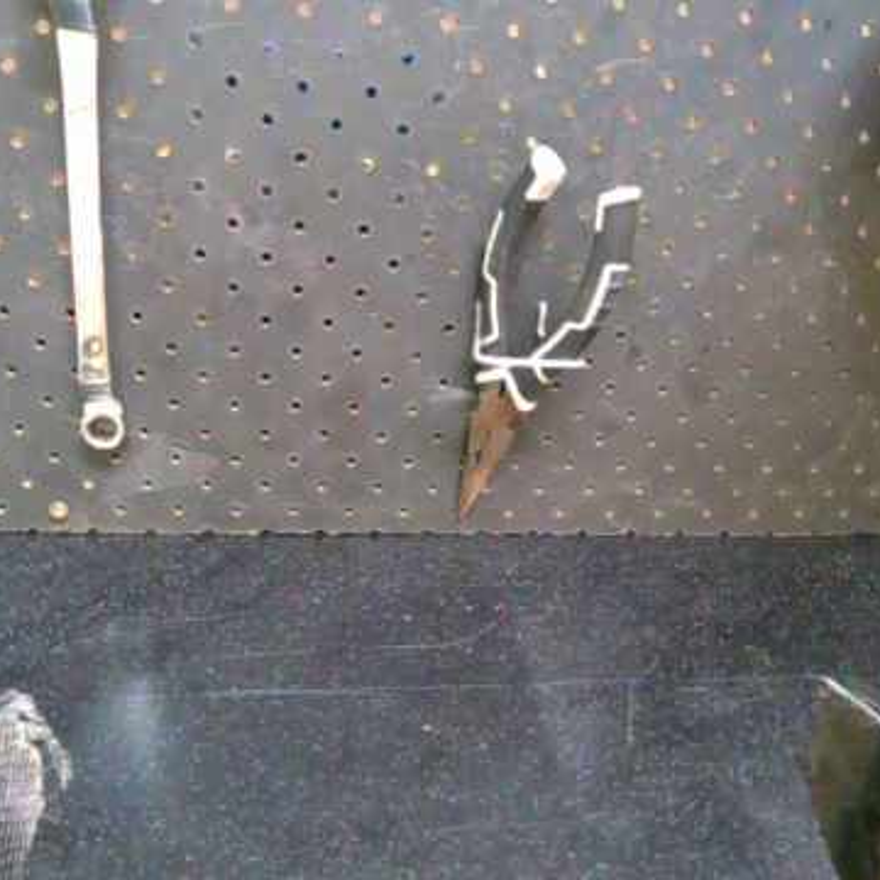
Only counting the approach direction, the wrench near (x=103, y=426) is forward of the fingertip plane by 0.23 m.
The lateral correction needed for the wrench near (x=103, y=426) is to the left.
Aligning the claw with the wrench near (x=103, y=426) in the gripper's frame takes 0.15 m left and 0.07 m down.
